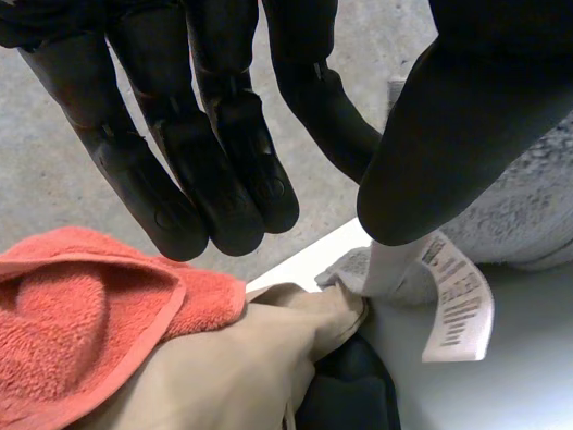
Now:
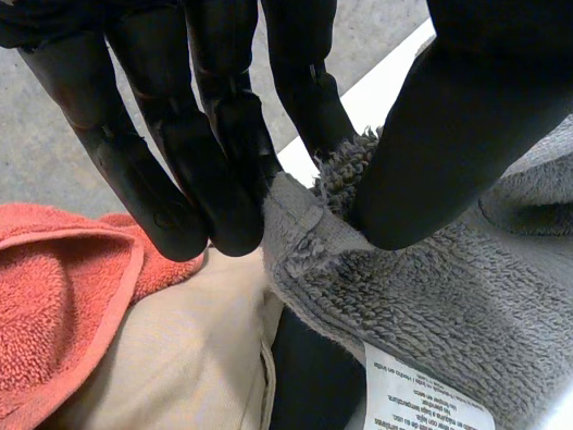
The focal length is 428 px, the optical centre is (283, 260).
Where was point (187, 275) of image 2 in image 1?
[222, 325]
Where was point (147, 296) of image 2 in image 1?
[178, 337]
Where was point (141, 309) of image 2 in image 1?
[170, 349]
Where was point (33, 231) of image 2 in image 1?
[87, 251]
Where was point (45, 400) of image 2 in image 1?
[53, 416]
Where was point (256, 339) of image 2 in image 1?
[282, 401]
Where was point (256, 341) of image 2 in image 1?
[281, 403]
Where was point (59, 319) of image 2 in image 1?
[89, 339]
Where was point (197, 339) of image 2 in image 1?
[220, 388]
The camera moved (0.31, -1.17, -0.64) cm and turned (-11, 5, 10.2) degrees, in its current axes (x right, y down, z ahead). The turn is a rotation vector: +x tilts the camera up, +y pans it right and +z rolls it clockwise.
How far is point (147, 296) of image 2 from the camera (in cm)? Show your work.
In image 1: (178, 337)
Lens distortion: small
With the camera's turn undone = (178, 337) rotated by (11, -5, -10.2) degrees = (148, 276)
Parallax in y = 276 − 296 = -20 px
Pixels from centre = 276 − 260 = 16 px
Depth = (focal length × move down − pixels from centre × move ahead) / parallax = (428 × (-1.17) − 16 × (-0.64)) / (-20) = (-500.76 − (-10.24)) / (-20) = -490.52 / (-20) = 24.5 cm
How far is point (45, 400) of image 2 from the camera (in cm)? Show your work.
In image 1: (53, 416)
Lens distortion: small
With the camera's turn undone = (53, 416) rotated by (11, -5, -10.2) degrees = (43, 374)
Parallax in y = 374 − 400 = -26 px
Pixels from centre = 374 − 260 = 114 px
Depth = (focal length × move down − pixels from centre × move ahead) / parallax = (428 × (-1.17) − 114 × (-0.64)) / (-26) = (-500.76 − (-72.96)) / (-26) = -427.8 / (-26) = 16.5 cm
